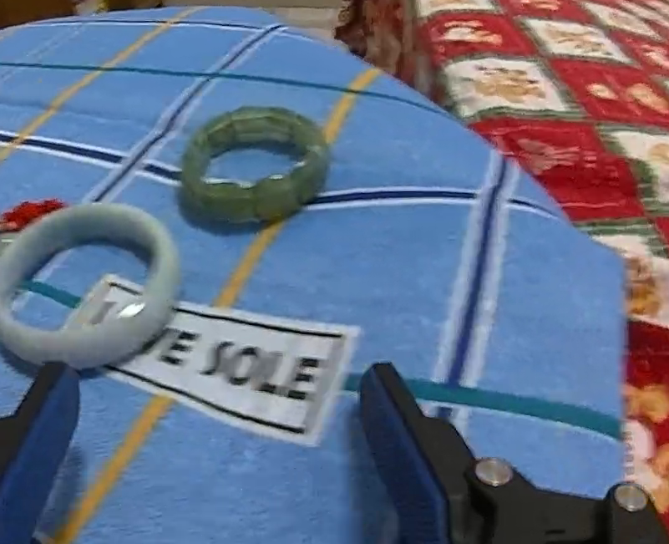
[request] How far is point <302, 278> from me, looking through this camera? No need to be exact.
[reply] The z-distance from the camera to point <302, 278> is 17 cm.
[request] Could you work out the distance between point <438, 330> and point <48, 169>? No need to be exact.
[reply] Going straight from point <438, 330> to point <48, 169> covers 19 cm.
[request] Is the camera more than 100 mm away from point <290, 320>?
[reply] Yes
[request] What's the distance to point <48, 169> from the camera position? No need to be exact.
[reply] The distance from the camera to point <48, 169> is 21 cm.
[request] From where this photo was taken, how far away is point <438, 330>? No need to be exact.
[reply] In this image, the depth of point <438, 330> is roughly 14 cm.
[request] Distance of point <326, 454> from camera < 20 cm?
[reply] Yes
